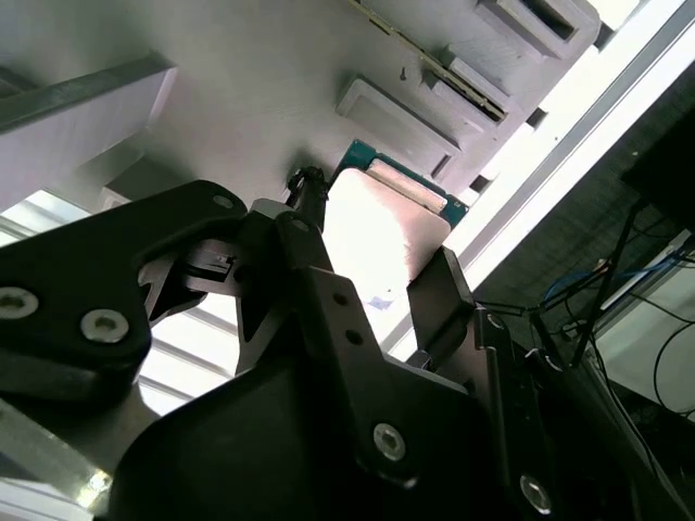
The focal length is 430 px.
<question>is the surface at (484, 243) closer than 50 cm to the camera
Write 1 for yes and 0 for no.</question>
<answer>1</answer>
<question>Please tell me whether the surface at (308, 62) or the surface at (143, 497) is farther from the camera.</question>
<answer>the surface at (308, 62)</answer>
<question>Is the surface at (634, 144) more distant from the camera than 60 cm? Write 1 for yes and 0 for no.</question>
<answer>1</answer>
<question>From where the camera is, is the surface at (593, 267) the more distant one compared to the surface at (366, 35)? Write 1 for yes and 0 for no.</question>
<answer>1</answer>
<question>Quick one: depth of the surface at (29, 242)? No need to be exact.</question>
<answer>about 7 cm</answer>
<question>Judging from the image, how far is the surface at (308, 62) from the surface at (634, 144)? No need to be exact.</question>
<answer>about 111 cm</answer>
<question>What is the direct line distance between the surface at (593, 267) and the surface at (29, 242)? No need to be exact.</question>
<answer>about 138 cm</answer>
